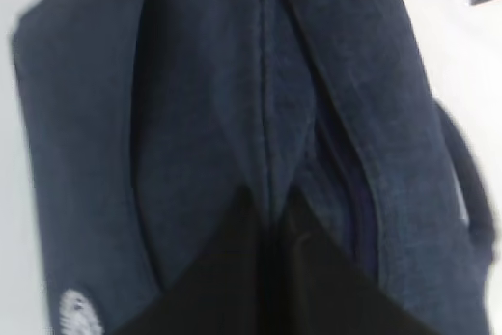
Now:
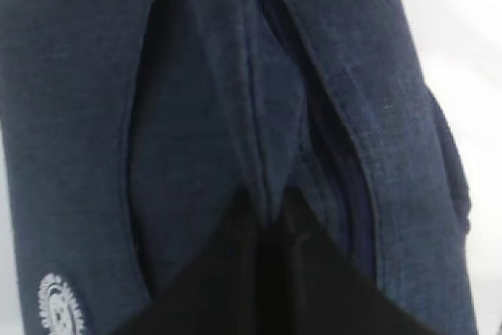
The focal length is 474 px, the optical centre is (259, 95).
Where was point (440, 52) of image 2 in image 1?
out of view
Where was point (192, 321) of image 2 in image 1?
on the gripper
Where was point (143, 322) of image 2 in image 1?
on the gripper
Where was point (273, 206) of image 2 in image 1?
on the gripper
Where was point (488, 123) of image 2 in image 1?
out of view
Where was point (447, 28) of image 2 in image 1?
out of view
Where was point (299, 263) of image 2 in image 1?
on the gripper
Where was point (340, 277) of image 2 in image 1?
on the gripper
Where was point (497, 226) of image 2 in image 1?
out of view
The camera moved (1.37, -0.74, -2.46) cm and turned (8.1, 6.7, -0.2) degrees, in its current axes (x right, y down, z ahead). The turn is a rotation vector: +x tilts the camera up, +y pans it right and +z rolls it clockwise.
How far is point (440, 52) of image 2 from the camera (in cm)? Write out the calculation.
Match in image 1: out of view, so can't triangulate
Estimated depth: about 49.8 cm
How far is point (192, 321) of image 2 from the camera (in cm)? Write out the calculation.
Match in image 1: it moves with the camera, so can't triangulate
Estimated depth: about 6.5 cm
